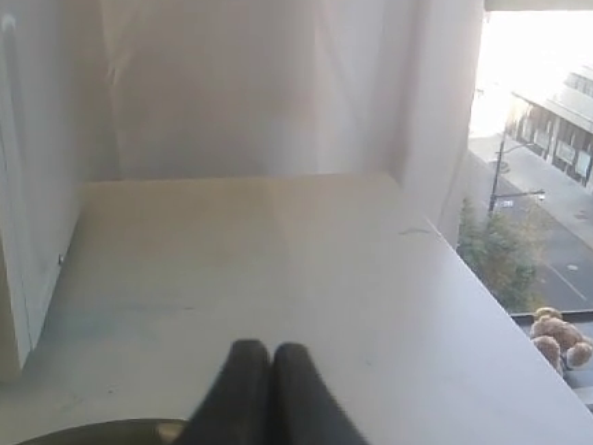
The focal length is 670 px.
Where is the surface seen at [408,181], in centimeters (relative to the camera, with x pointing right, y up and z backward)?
(14.6, 5.4, -88.6)

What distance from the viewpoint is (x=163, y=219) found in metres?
0.69

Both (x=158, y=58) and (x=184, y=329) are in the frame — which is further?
(x=158, y=58)

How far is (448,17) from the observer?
80.4 centimetres

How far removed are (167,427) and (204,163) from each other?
537 mm

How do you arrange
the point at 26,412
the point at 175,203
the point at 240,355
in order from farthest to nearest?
1. the point at 175,203
2. the point at 26,412
3. the point at 240,355

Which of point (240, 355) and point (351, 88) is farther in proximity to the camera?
point (351, 88)

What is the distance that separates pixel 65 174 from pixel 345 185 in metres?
0.35

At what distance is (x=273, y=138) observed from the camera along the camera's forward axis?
0.86 metres

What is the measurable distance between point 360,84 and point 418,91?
7.0 centimetres

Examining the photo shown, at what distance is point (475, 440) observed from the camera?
412 mm

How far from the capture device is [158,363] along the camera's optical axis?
46.5 centimetres

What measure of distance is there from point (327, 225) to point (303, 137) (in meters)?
0.20

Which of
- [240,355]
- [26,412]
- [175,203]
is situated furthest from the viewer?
[175,203]

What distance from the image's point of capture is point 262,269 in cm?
60.0

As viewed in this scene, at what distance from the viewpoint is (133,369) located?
459mm

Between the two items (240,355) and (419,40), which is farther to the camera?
(419,40)

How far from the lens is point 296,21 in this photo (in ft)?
2.60

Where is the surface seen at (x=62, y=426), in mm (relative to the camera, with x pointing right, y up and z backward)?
(-141, -122, -404)

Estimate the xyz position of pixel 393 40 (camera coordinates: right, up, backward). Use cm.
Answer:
(11.6, 21.9, -81.5)

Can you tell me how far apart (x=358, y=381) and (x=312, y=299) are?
10.9 cm

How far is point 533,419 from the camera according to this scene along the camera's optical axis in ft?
1.42

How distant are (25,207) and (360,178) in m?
0.48
